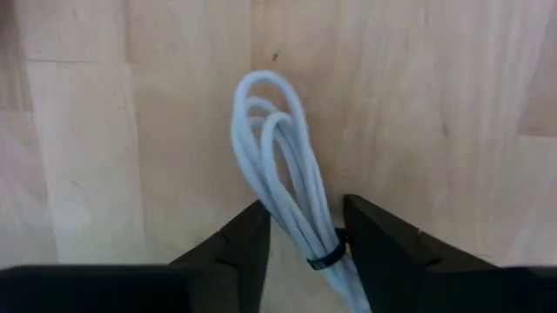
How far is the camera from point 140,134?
111 millimetres

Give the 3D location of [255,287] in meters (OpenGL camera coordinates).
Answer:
(-0.006, -0.034, -0.074)

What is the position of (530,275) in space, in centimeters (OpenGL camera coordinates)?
(3.2, -1.5, -3.5)

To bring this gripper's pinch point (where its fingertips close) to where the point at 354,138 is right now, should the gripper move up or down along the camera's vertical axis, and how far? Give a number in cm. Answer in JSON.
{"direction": "up", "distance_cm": 2.6}

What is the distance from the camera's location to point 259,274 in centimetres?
8.0

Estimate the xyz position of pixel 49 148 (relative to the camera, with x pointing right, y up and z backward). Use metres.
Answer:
(-0.098, 0.005, -0.119)

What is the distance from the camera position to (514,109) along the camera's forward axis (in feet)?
0.30

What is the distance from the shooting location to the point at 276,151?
0.320 feet

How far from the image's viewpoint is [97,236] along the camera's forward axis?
5.01 inches

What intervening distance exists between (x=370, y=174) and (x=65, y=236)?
13.9cm

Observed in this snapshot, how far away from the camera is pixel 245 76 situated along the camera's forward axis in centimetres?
10.0

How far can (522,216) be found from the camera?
0.328 ft

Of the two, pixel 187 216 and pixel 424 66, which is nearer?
pixel 424 66

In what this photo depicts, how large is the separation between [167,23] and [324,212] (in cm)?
8.5

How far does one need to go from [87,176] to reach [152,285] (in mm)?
108

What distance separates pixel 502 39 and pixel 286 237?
0.10 m

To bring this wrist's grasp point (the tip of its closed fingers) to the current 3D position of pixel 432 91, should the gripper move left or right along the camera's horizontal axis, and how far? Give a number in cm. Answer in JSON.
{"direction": "right", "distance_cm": 4.0}

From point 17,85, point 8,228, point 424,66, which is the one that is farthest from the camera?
point 8,228

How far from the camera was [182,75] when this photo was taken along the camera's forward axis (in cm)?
10.3

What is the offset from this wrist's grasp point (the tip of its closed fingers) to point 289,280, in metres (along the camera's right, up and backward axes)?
(-0.006, -0.032, -0.006)

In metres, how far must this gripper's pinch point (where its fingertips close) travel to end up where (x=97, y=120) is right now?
0.09

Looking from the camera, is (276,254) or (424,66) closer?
(424,66)

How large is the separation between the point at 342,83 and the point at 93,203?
0.381 feet

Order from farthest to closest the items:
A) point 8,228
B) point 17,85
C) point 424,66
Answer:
point 8,228 → point 17,85 → point 424,66

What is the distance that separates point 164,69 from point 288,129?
52 mm

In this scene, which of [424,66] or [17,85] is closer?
[424,66]

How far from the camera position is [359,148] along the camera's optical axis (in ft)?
0.33
